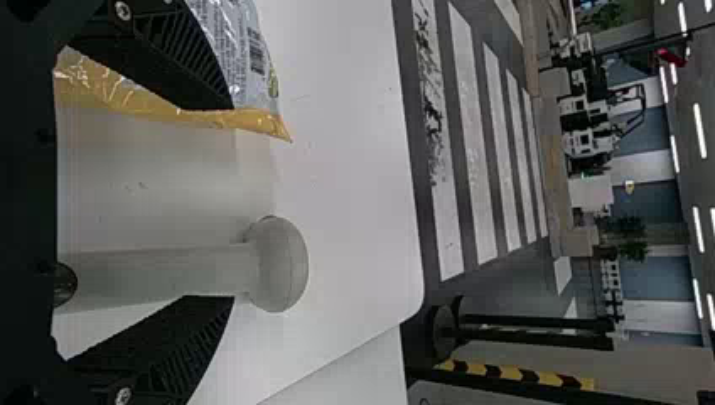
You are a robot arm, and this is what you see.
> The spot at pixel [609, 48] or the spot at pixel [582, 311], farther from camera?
The spot at pixel [609, 48] is farther.
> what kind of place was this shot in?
A large indoor space with a striped floor, strip lights and robotic equipment in the background.
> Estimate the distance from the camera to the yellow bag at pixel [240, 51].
It's 0.26 m away.
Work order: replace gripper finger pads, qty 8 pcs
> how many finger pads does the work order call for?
It calls for 8 pcs.
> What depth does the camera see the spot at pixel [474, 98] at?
Looks like 3.39 m.
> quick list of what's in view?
gripper jaws, snack-type bag, pale knobbed cylinder, white tabletop, striped floor, black posts, robot arms, plants
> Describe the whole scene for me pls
The view is turned sideways, with black ridged gripper jaws reaching over a white surface that holds a shiny plastic bag and a pale cylinder with a rounded end. Beyond it is a floor with crosswalk-like white stripes, plus black posts and a yellow-and-black striped bar. White robotic equipment and some plants are in the background.
